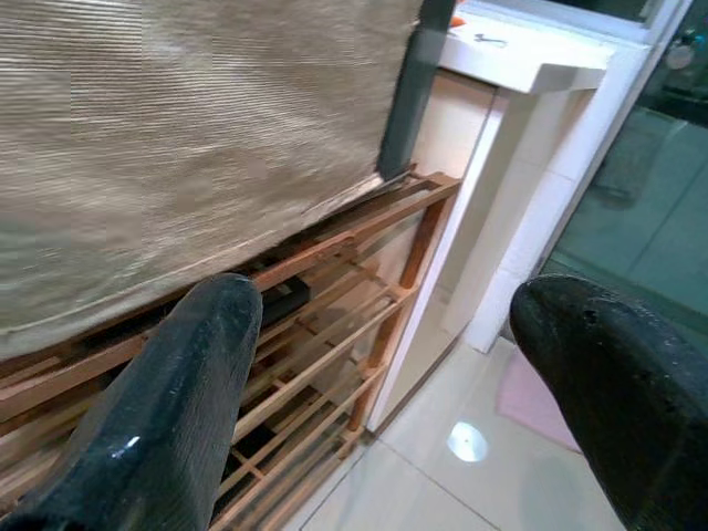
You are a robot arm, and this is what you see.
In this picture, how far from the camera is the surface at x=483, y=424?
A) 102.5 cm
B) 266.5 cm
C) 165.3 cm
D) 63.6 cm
A) 102.5 cm
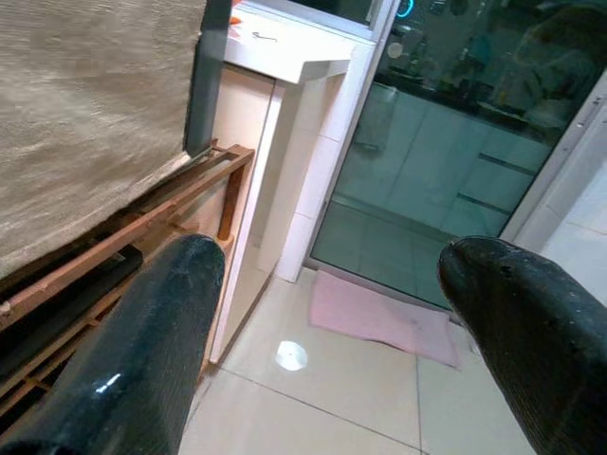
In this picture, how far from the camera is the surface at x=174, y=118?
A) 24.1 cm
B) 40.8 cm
B) 40.8 cm
